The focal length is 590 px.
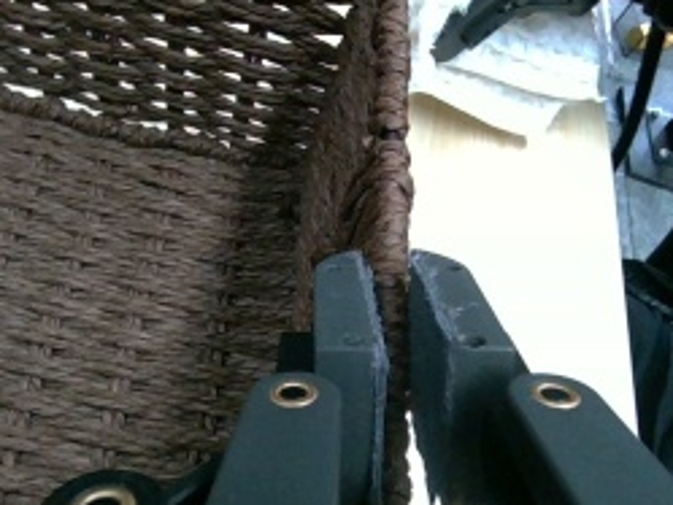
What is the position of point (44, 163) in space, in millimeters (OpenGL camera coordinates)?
(-117, 36, -234)

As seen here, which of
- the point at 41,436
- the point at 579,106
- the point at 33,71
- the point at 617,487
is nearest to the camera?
the point at 617,487

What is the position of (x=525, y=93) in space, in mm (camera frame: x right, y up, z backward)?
(96, 81, -297)

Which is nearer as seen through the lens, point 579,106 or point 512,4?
point 512,4

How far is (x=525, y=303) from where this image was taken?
26.2cm

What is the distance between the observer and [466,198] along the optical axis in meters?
0.28

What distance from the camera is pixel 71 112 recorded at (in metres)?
0.24

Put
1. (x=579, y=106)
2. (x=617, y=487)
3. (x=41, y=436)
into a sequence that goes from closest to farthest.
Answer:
1. (x=617, y=487)
2. (x=41, y=436)
3. (x=579, y=106)

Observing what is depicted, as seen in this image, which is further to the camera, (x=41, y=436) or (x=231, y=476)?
(x=41, y=436)

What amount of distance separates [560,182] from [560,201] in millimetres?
13

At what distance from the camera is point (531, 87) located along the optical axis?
0.960 ft

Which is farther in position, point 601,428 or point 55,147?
point 55,147

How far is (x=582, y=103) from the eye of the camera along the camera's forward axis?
0.34 m

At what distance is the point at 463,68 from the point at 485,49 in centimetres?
1.5

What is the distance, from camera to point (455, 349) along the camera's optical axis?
7.5 centimetres

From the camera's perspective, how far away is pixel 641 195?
4.068ft

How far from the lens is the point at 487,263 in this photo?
0.27m

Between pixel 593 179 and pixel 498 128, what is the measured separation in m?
0.06

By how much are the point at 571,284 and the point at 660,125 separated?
1.29m

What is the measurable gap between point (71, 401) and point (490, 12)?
223mm

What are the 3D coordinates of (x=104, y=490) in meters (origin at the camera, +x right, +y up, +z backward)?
(-0.023, -0.023, -0.057)

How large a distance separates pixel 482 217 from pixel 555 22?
0.10m

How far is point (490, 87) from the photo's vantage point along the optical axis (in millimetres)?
296
